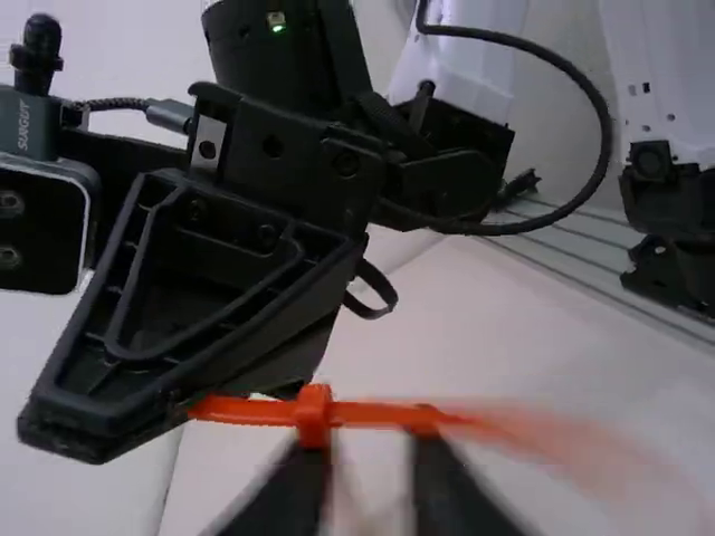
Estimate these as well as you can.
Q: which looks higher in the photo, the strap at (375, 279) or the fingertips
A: the strap at (375, 279)
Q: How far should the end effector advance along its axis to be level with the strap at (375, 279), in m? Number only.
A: 0.088
